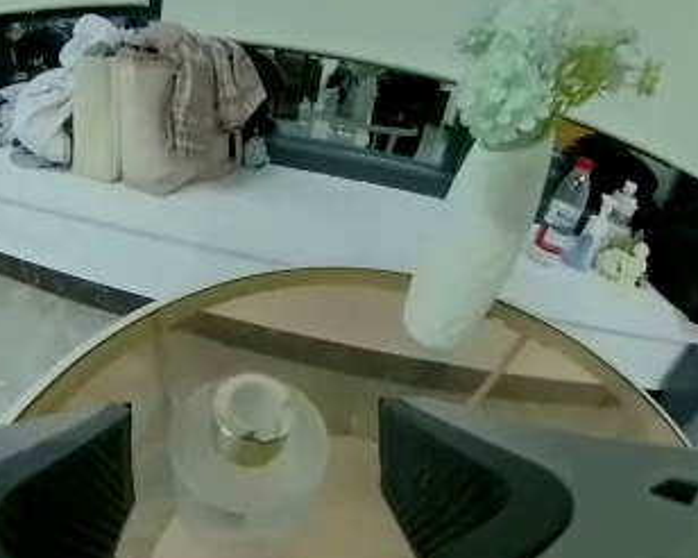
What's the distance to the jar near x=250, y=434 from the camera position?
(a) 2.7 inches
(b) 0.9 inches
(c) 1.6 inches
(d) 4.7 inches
d
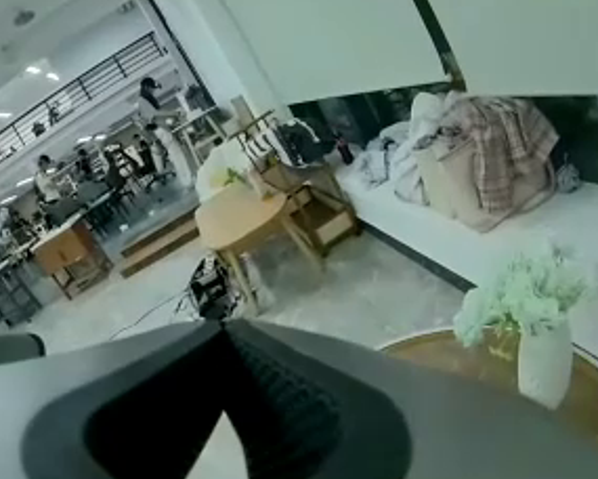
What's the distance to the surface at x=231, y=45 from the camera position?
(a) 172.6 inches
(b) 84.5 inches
b
